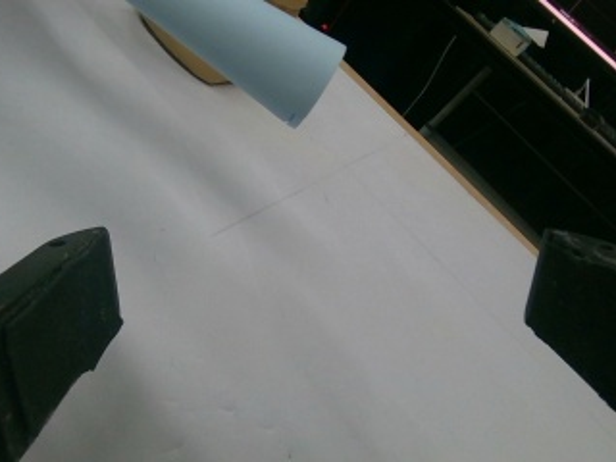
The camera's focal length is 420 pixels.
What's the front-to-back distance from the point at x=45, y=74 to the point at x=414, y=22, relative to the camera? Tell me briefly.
137.4 centimetres farther.
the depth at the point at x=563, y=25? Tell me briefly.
The camera is 139.7 centimetres from the point at x=563, y=25.
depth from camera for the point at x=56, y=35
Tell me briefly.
It's 18.8 centimetres away.
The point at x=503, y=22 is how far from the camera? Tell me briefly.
It's roughly 114.8 centimetres from the lens.
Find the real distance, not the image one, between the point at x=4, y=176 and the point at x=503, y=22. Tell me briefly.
Around 131.4 centimetres.
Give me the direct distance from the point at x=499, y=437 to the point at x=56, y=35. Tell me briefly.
That's roughly 27.3 centimetres.
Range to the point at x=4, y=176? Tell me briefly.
The point at x=4, y=176 sits about 12.8 centimetres away.
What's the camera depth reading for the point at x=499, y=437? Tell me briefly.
19.0 centimetres.
